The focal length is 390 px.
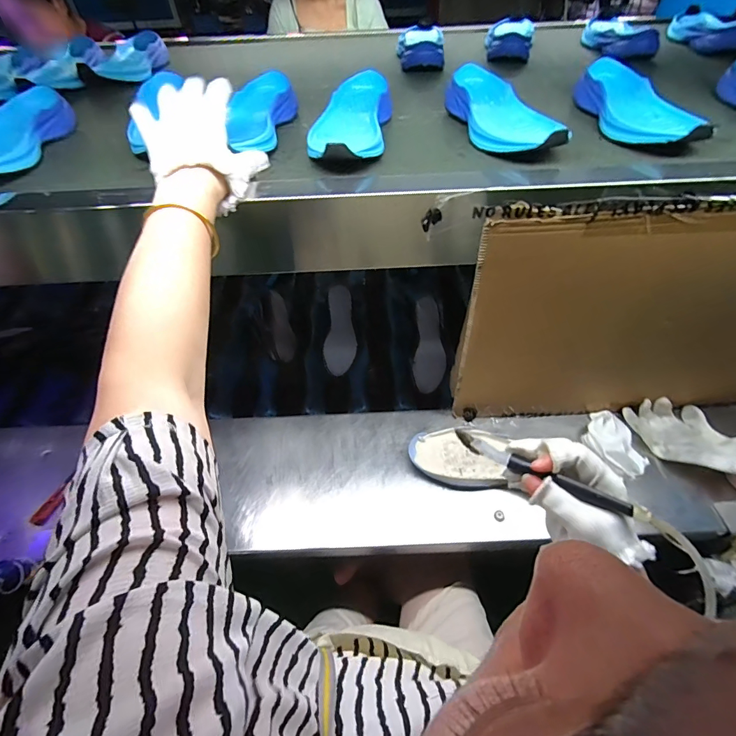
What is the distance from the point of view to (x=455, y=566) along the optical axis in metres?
0.730

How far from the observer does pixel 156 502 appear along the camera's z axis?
0.603 ft

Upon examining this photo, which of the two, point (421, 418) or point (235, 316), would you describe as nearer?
point (421, 418)

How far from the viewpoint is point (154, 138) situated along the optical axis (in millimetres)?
412

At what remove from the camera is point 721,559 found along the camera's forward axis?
0.621 meters

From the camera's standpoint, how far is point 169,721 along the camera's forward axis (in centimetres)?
11.7

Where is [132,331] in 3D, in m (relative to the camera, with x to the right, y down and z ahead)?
(-0.153, -0.023, 0.253)

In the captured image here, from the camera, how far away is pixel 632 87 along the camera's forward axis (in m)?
0.538

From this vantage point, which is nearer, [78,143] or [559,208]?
[559,208]

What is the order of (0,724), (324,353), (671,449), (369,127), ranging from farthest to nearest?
1. (324,353)
2. (671,449)
3. (369,127)
4. (0,724)

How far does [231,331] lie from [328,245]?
30.9 cm

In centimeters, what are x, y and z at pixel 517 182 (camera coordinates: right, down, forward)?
(17.5, -21.7, 45.7)

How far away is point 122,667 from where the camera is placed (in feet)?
0.415

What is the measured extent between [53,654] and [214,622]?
0.173 ft

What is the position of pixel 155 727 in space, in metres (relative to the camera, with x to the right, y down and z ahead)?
(-0.062, 0.105, 0.114)

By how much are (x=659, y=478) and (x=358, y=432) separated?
20.35 inches

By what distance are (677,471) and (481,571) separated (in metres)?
0.375

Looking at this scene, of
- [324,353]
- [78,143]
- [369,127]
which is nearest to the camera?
[369,127]

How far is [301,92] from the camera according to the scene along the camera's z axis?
65.8 centimetres

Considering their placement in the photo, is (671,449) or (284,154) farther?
(671,449)

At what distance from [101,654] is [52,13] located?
1.837m

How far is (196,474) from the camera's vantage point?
20.8cm

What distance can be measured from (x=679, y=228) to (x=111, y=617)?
598 mm
